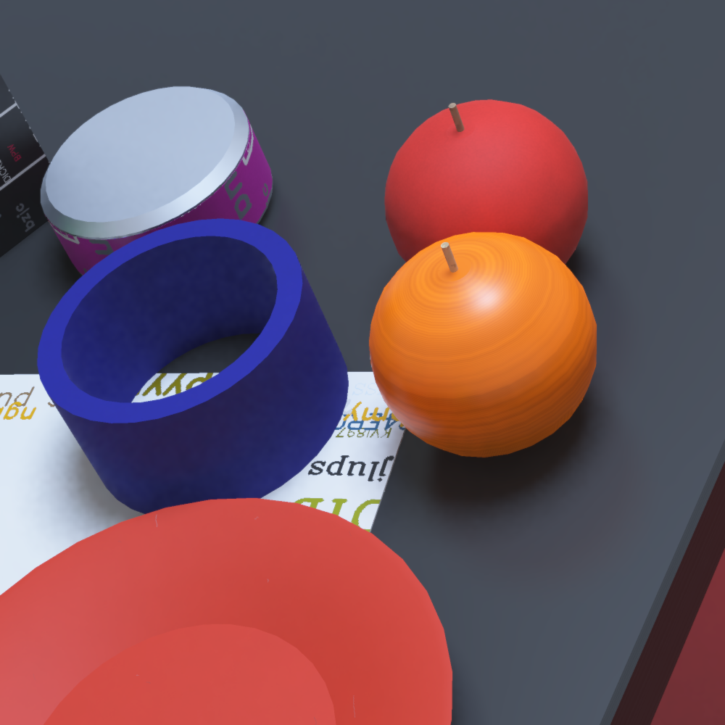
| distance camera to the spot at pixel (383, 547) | 22 inches |
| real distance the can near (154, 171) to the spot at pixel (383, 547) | 8 inches |
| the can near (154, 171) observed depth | 28 inches |
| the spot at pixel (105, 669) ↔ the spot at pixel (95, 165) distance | 9 inches |
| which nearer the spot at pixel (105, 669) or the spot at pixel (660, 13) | the spot at pixel (105, 669) |
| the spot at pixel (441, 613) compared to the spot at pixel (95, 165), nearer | the spot at pixel (441, 613) |
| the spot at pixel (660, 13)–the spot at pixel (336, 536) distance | 11 inches |
